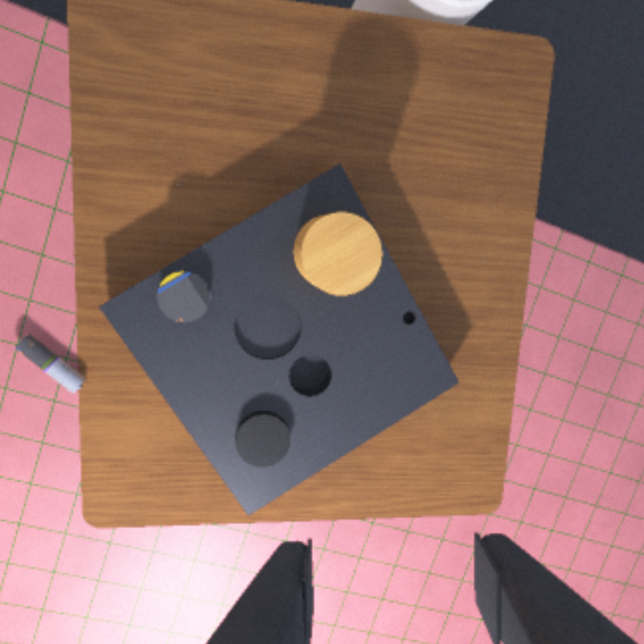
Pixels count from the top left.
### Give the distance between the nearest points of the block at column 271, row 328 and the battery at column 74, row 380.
4.5 cm

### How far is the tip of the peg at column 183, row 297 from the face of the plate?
1.3 cm

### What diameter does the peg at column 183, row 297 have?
3.4 cm

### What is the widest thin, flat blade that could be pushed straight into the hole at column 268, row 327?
4.8 cm

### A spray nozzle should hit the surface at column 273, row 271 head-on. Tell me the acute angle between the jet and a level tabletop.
90 deg

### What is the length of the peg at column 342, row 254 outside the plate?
5.0 cm

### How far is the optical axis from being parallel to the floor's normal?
12 deg

